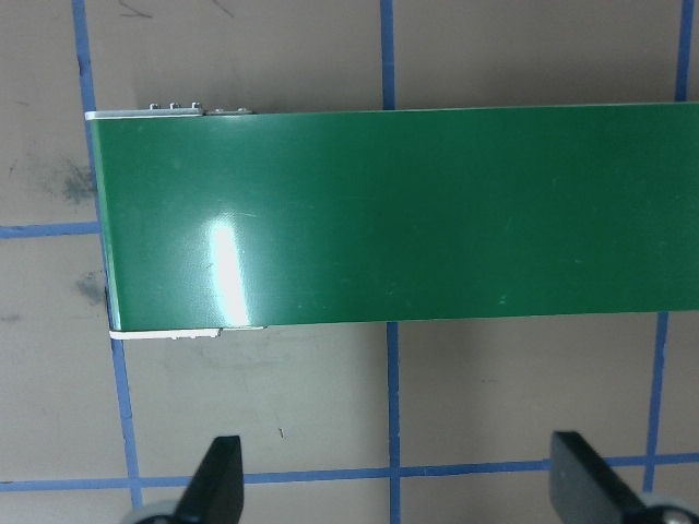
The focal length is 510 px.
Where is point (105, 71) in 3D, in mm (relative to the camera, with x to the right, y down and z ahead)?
(-200, -153, 405)

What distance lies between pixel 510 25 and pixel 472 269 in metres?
0.202

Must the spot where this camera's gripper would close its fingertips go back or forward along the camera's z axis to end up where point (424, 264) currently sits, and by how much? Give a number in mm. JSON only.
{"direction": "forward", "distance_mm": 208}

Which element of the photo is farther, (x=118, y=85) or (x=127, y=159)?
(x=118, y=85)

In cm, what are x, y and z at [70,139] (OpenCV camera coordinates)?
(-23.3, -10.0, 41.4)

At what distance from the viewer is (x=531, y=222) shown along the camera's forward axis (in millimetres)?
367

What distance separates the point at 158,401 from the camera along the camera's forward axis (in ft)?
1.489

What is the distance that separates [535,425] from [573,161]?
0.806 feet

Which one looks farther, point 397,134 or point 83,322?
point 83,322

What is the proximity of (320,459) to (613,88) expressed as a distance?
41.0cm

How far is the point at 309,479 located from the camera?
0.470 m

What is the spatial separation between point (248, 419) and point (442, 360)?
0.603 feet

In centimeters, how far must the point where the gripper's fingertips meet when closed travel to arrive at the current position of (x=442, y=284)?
22.1

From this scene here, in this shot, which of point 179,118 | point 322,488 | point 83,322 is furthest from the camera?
point 322,488

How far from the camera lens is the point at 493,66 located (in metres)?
0.410

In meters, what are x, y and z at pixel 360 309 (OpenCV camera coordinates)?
(0.005, 0.036, 0.372)

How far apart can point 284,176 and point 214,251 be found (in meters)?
0.074

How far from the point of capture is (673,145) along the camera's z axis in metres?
0.363

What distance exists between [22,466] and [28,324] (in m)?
0.137

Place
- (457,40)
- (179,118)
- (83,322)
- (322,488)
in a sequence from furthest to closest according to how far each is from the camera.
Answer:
1. (322,488)
2. (83,322)
3. (457,40)
4. (179,118)

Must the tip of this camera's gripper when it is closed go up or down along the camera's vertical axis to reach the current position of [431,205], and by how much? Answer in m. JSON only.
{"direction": "up", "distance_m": 0.098}

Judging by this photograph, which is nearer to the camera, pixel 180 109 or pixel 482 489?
pixel 180 109

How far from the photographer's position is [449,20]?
403 mm

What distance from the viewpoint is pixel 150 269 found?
1.191ft

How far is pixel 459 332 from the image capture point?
17.64 inches

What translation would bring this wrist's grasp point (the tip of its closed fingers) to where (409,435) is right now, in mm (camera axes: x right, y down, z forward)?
(38, 101, 303)

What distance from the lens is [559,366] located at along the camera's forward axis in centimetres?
45.5
